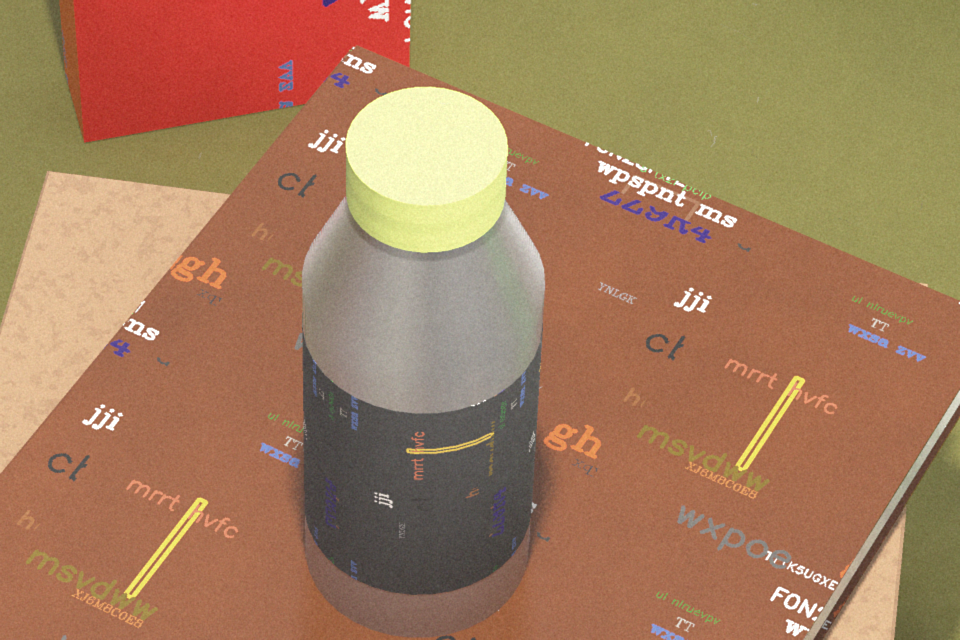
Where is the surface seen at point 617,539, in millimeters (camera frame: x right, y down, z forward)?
(29, 46, 804)

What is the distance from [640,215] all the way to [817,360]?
5.6cm

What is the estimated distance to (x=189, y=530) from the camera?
2.634ft

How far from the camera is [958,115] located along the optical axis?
103.7cm

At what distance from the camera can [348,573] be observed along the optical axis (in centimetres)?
77.7

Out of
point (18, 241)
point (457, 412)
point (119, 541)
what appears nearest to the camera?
point (457, 412)

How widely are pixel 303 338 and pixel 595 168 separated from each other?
0.148 meters

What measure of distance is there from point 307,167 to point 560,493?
0.357 feet

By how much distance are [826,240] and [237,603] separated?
27.0 centimetres

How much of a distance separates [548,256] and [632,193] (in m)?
0.028

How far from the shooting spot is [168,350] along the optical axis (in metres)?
0.834

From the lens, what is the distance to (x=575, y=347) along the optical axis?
33.00 inches

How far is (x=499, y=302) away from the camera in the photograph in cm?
72.1

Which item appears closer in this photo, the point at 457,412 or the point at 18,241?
the point at 457,412

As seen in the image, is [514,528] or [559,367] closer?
[514,528]

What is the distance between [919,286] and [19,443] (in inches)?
7.98

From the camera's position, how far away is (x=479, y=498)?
0.756 meters

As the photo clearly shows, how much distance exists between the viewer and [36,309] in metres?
0.861

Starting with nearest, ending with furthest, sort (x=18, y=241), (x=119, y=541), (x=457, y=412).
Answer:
(x=457, y=412), (x=119, y=541), (x=18, y=241)

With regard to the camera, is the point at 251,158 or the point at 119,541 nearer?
the point at 119,541

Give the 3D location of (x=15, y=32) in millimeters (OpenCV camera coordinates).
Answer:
(-128, -79, 1047)

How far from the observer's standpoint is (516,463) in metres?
0.758

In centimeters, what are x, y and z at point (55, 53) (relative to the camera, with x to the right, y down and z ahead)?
(-11.6, -7.3, 104.3)
